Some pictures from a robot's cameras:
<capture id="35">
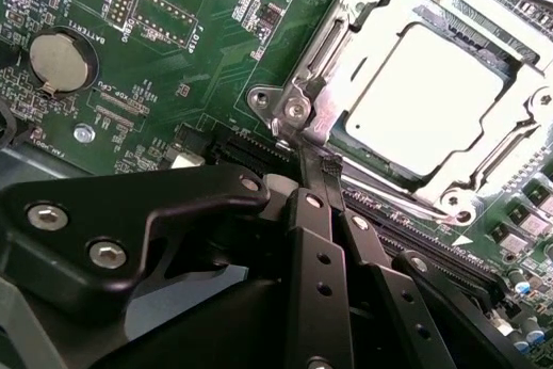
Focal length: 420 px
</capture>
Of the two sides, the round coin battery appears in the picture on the left.
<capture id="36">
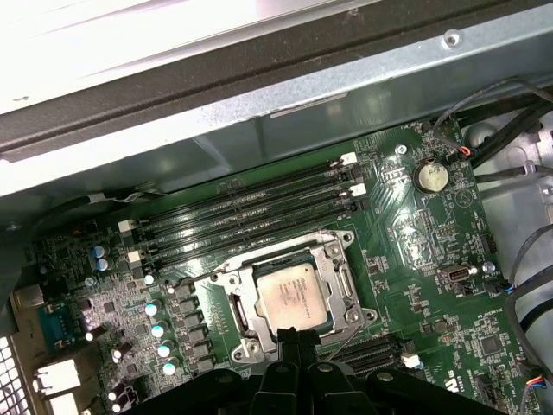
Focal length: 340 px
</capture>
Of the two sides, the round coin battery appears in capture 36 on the right.
